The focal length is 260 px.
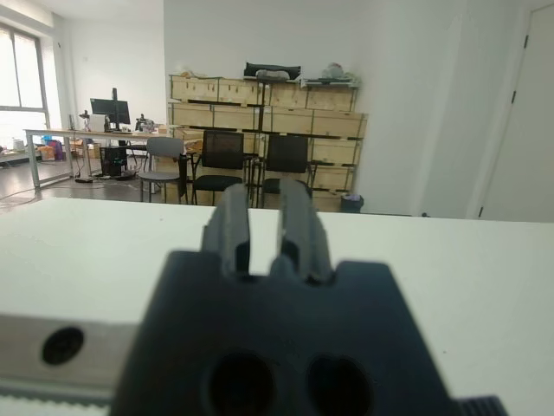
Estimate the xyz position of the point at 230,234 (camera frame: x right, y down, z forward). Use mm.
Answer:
(-10, 8, 80)

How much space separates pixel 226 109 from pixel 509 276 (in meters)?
2.794

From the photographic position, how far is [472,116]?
2.097 m

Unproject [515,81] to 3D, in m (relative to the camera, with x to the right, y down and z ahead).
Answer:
(1.931, -0.969, 1.871)

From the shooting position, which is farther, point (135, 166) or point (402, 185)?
point (135, 166)

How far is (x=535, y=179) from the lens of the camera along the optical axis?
5.552ft

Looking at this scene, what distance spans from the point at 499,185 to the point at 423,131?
29.86 inches

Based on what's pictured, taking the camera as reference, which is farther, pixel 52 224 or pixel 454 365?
pixel 52 224

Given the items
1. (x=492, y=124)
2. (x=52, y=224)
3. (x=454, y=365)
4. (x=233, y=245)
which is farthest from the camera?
(x=492, y=124)

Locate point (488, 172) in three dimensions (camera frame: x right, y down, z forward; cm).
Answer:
(188.8, -30.2, 210.1)

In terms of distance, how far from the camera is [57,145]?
14.846 ft

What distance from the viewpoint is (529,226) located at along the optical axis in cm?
64.0

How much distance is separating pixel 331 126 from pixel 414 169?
92.0 cm

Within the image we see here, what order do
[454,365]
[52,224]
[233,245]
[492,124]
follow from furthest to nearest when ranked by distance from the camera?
[492,124], [52,224], [454,365], [233,245]

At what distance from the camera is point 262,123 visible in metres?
2.782

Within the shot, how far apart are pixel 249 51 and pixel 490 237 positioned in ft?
9.351

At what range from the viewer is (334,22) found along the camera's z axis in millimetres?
2627

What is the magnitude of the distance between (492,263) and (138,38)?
5262 millimetres

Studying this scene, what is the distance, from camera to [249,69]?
2626 millimetres

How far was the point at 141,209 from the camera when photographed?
0.585 metres

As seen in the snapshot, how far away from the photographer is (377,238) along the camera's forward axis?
51.5 cm

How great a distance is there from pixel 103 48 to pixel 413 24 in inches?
180.16
